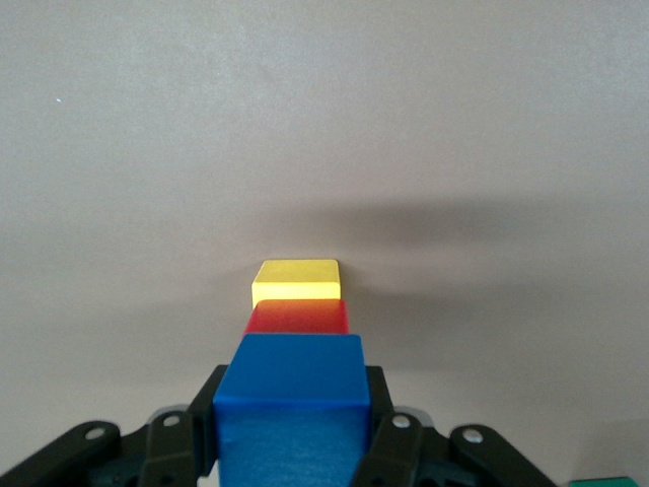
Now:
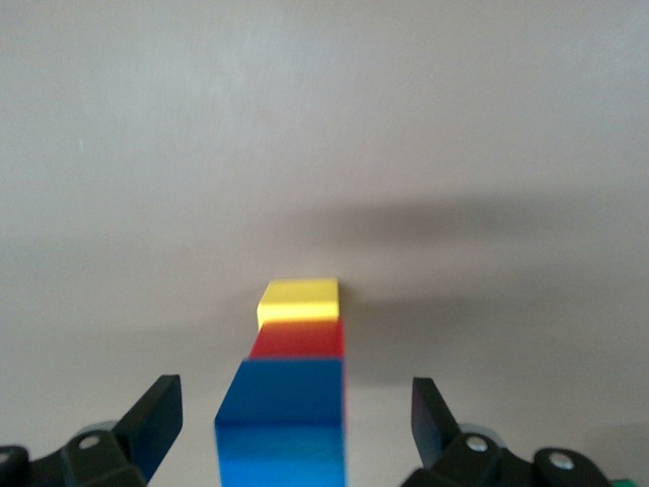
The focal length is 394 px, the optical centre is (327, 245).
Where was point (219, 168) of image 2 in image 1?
[213, 135]
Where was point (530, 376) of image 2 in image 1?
[534, 369]
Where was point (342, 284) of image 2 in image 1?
[342, 267]
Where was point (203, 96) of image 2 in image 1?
[198, 55]
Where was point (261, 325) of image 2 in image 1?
[255, 304]
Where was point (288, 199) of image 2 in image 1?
[287, 172]
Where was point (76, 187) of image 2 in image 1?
[52, 150]
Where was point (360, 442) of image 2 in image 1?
hidden
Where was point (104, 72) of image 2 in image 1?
[88, 22]
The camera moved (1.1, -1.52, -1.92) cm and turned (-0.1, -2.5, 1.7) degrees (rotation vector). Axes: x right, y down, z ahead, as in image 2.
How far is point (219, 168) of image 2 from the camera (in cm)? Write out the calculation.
Match in image 1: (213, 135)
Lens distortion: small
With the camera's turn undone = (213, 135) rotated by (0.1, 2.5, -1.7) degrees = (228, 139)
Shift in y = 139 - 168 = -29 px
Pixels from centre = 139 - 245 = -106 px
Depth = (focal length · move down - pixels from centre · move ahead) / shift = (394 · (-1.52) - (-106) · (-1.92)) / (-29) = (-598.88 - 203.52) / (-29) = -802.4 / (-29) = 27.7 cm
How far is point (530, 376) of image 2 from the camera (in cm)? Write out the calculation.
Match in image 1: (534, 369)
Lens distortion: small
With the camera's turn undone = (534, 369) rotated by (0.1, 2.5, -1.7) degrees = (560, 365)
Shift in x = 560 - 530 = 30 px
Pixels from centre = 560 - 327 = 233 px
Depth = (focal length · move right - pixels from centre · move ahead) / shift = (394 · 1.1 - 233 · (-1.92)) / 30 = (433.4 - (-447.36)) / 30 = 880.76 / 30 = 29.4 cm
